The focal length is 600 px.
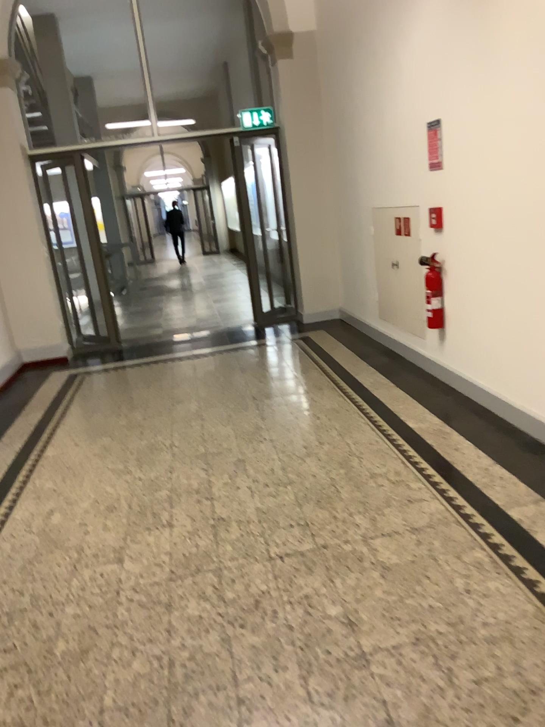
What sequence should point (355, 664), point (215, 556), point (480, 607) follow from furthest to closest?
point (215, 556) > point (480, 607) > point (355, 664)

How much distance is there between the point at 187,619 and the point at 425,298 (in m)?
3.00

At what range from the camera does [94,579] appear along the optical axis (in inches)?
95.7

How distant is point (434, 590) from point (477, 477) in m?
0.89

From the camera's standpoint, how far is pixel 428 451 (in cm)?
321

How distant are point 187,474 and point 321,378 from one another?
1777mm

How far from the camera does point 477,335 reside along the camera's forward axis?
3.74 metres

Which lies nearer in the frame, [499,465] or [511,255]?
[499,465]

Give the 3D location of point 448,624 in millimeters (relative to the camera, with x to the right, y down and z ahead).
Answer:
(564, 849, 1941)

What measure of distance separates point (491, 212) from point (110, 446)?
2.68m

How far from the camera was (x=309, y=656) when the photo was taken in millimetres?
1888

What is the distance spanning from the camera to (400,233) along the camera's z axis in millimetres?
4672

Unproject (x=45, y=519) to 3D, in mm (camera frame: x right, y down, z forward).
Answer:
(-1138, 789, 3002)

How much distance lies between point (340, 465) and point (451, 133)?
2082 millimetres

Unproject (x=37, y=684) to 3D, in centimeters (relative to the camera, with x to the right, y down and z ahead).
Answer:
(-75, 103, 191)

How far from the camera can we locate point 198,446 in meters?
3.68

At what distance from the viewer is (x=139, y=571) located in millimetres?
2451

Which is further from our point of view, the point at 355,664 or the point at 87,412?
the point at 87,412

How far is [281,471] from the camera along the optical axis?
3186 mm

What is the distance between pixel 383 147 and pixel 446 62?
3.95 feet

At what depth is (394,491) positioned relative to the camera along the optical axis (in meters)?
2.83

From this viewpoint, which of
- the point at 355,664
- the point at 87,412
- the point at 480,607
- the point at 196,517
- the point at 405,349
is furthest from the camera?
the point at 405,349

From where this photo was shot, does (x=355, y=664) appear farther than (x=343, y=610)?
No
